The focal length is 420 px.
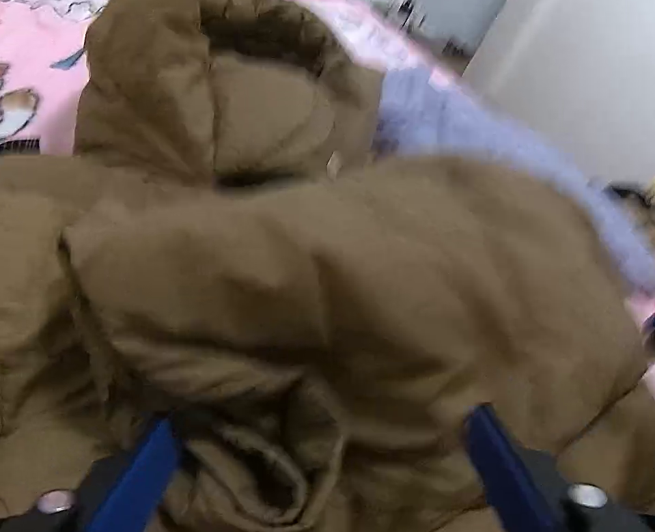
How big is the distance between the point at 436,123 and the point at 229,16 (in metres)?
0.27

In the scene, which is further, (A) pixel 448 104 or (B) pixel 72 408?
(A) pixel 448 104

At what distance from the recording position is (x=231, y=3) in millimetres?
345

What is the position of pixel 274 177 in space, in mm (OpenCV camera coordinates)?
(-31, -53, 248)

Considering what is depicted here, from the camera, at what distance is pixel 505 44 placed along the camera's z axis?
241.3 centimetres

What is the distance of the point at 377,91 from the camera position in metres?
0.33

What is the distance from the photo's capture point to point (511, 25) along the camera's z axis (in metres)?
2.33

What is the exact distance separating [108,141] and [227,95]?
8.0 centimetres

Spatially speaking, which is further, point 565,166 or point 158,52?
point 565,166

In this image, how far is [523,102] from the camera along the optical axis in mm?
2433

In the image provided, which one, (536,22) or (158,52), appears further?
(536,22)

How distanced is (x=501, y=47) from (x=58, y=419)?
121.72 inches

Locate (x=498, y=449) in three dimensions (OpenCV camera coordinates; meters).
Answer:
(0.039, 0.040, 0.082)

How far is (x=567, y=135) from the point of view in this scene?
2.17 m

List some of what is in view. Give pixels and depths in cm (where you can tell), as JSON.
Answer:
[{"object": "brown hooded puffer jacket", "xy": [263, 272]}, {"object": "bunched cuff", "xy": [263, 463]}, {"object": "pink cartoon blanket", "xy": [11, 39], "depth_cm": 39.6}]

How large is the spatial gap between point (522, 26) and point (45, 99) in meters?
2.88

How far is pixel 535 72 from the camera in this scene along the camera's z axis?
7.554ft

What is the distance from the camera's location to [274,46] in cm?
42.2
